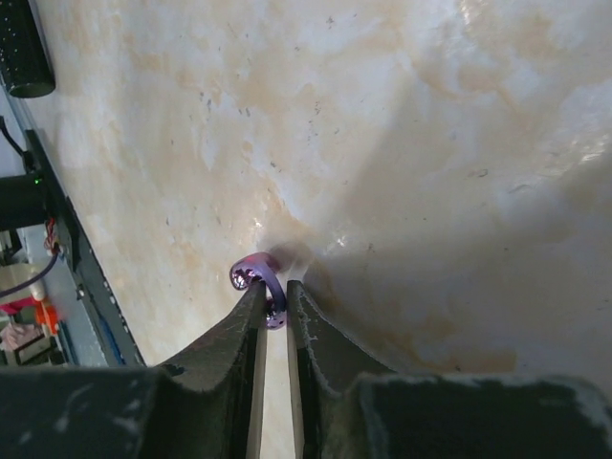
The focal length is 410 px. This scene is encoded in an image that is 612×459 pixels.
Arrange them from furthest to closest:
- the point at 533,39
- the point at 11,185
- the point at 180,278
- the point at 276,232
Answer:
1. the point at 11,185
2. the point at 180,278
3. the point at 276,232
4. the point at 533,39

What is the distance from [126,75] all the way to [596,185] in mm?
234

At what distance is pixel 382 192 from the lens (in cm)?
11.1

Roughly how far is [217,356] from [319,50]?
86 mm

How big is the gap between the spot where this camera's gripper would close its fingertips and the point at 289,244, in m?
0.017

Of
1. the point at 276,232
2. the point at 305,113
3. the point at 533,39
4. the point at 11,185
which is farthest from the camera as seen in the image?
the point at 11,185

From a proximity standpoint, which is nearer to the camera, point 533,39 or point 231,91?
point 533,39

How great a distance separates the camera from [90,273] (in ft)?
1.418

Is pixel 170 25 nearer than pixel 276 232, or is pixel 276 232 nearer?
pixel 276 232

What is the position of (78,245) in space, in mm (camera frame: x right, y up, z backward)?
(-253, -18, -447)

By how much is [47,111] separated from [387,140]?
17.74 inches

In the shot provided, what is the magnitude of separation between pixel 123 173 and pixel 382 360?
0.737 ft

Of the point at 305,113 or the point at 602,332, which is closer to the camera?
the point at 602,332

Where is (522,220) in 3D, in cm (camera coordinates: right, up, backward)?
(4.4, 0.2, -8.6)

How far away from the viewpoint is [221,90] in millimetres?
160

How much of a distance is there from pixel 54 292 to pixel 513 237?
30.63 inches

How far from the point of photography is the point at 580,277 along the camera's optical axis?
8.0 cm

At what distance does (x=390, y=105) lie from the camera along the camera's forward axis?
10.3cm

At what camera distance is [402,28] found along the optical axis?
9.6cm

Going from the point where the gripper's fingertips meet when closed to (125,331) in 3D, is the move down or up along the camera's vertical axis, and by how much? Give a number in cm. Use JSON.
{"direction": "down", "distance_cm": 7.2}

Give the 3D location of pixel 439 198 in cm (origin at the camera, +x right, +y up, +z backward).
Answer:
(3.1, 0.7, -9.9)

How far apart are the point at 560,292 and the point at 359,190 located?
0.055 m

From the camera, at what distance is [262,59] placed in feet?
0.449

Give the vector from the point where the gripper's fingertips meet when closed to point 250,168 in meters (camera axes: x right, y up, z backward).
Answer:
(-0.011, 0.045, -0.008)

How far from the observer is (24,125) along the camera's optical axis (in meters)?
0.565

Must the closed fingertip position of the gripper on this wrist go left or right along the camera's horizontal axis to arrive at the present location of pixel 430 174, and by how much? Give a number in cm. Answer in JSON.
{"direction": "right", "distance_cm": 4.0}

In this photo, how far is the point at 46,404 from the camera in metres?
0.031
